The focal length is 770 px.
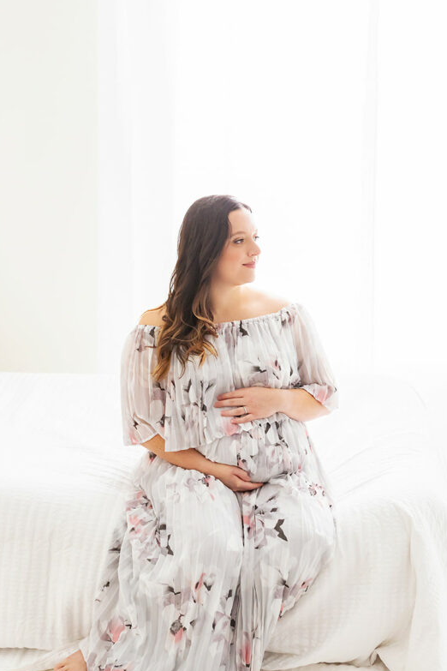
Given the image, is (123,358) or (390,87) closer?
(123,358)

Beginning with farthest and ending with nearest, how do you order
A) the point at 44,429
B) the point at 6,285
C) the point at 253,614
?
the point at 6,285, the point at 44,429, the point at 253,614

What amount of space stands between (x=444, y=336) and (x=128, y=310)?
1514mm

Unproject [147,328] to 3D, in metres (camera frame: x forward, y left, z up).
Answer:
(1.87, 0.18, 0.02)

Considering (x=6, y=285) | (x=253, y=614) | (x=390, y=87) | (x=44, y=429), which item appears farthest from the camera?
(x=6, y=285)

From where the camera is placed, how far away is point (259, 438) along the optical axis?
5.94 ft

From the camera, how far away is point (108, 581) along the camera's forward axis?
68.3 inches

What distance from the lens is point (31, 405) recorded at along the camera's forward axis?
268 cm

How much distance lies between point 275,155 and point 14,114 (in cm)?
130

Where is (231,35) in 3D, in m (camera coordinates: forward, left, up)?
(3.55, -0.04, 1.36)

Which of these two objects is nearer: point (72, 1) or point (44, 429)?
point (44, 429)

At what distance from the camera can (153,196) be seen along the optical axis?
148 inches

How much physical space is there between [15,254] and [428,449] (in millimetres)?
2466

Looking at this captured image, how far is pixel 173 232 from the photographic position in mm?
3753

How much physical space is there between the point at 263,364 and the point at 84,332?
225 cm

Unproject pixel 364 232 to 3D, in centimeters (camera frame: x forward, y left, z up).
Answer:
(341, -62, 45)

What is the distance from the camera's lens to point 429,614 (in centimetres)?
165

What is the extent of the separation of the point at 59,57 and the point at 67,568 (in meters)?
2.77

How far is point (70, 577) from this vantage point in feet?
5.83

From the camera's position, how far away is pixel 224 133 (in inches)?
143

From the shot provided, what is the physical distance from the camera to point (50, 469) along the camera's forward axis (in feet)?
6.63

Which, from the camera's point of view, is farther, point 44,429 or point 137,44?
point 137,44

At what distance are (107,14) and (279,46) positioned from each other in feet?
2.85
